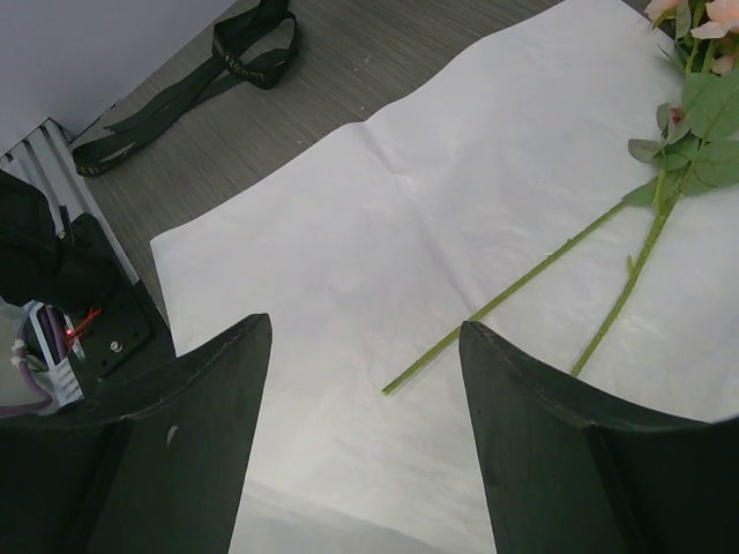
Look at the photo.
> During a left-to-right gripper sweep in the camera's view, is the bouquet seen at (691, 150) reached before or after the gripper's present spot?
After
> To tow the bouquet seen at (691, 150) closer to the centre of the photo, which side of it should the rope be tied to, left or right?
Left
